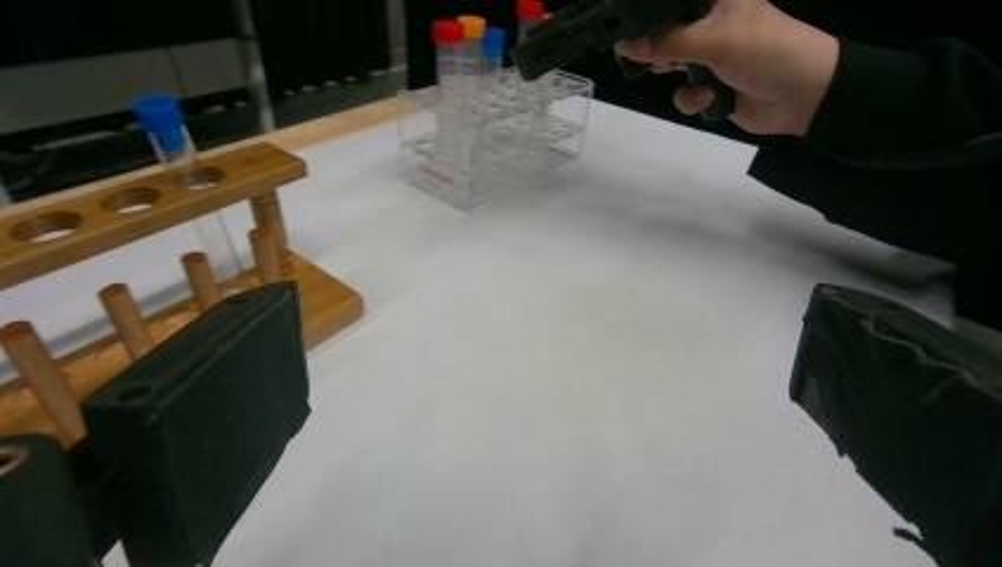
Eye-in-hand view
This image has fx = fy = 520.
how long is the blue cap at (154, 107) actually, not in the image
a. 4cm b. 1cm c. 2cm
c.
